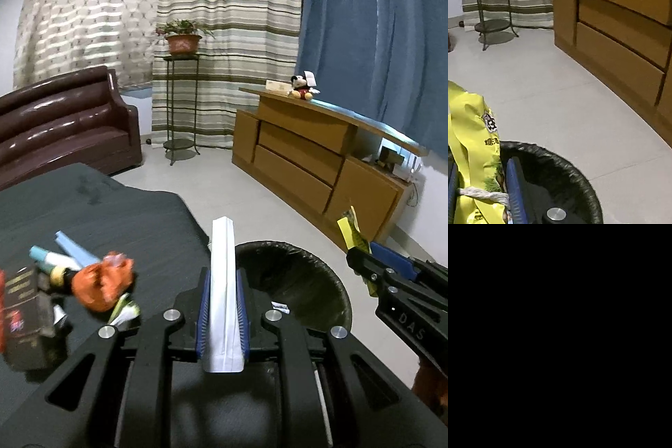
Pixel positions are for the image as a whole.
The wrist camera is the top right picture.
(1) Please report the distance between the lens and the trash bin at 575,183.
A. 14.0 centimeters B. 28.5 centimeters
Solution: B. 28.5 centimeters
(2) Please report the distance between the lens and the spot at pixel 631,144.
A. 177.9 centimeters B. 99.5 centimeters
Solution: B. 99.5 centimeters
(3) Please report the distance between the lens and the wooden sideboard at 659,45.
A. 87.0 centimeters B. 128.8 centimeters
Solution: A. 87.0 centimeters
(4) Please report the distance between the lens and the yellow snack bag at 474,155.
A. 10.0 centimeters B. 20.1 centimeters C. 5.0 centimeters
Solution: A. 10.0 centimeters
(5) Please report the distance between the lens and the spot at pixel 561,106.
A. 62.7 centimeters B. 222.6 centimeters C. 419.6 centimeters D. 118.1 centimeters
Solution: D. 118.1 centimeters
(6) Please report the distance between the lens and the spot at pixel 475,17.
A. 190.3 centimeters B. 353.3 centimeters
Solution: A. 190.3 centimeters
